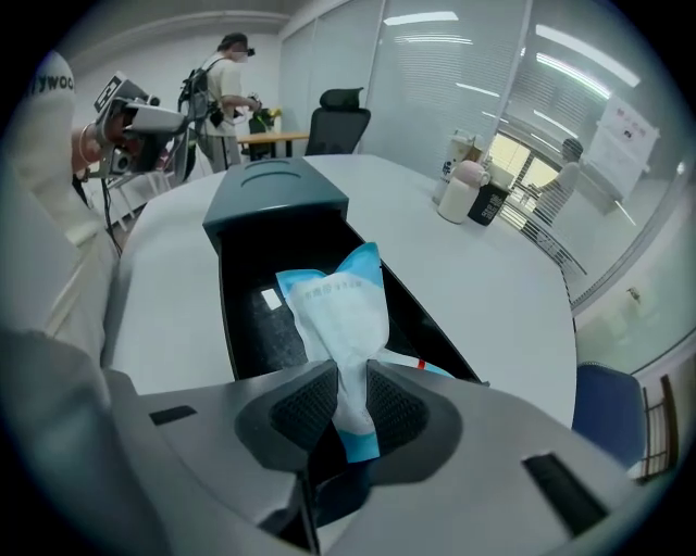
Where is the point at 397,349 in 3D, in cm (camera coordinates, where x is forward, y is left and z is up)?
(13.7, -4.0, -6.4)

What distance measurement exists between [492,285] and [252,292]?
1.099ft

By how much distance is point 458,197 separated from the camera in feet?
0.951

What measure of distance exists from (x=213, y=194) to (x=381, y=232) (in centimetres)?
39.7

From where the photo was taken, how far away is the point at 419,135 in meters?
0.900

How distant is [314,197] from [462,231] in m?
0.320

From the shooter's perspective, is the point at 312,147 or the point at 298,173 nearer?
the point at 298,173

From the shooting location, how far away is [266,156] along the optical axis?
1625 millimetres

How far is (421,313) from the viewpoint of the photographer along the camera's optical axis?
0.121 meters

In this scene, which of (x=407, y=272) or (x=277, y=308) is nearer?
(x=277, y=308)

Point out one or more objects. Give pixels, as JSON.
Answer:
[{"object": "person", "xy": [224, 75]}]

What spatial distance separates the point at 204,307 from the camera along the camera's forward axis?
0.136 m

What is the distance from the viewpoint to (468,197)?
0.279 metres

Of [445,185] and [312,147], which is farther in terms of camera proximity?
[312,147]

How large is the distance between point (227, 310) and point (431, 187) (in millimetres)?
640

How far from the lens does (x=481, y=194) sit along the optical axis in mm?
325

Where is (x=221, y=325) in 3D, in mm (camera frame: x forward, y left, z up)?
(129, 125, -46)

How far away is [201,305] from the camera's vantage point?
13.6cm
